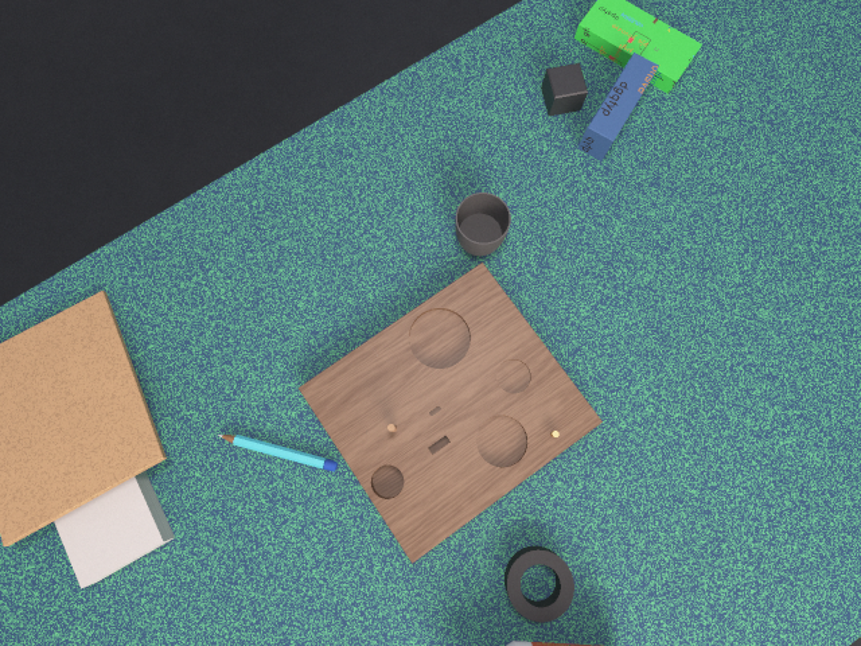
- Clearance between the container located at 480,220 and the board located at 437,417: 0.9cm
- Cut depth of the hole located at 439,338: 0.7cm
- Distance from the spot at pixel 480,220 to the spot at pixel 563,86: 14.4cm
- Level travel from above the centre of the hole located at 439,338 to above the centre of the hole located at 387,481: 12.8cm
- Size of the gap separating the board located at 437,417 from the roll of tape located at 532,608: 4.5cm
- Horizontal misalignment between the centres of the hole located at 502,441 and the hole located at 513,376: 5.5cm
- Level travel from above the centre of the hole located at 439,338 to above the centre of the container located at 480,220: 10.7cm
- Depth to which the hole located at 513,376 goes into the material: 0.3cm
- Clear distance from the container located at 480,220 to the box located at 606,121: 10.6cm
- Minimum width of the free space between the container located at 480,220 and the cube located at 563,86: 11.6cm
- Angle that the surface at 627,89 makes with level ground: 0°
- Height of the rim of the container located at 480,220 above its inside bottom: 3.7cm
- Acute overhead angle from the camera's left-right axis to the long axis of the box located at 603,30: 35°
